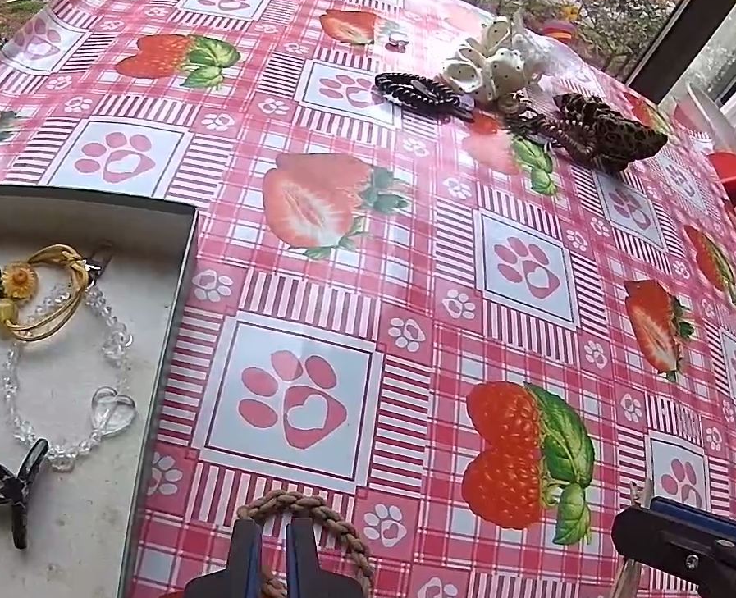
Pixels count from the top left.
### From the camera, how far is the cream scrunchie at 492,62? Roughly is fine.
15in

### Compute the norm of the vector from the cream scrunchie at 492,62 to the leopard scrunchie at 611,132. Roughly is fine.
5in

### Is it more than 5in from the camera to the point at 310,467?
Yes

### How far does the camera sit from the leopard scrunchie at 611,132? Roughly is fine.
16in

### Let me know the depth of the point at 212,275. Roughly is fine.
9in

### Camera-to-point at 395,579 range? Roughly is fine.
7in

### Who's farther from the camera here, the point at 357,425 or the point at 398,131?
The point at 398,131

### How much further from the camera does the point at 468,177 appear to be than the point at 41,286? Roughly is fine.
6in

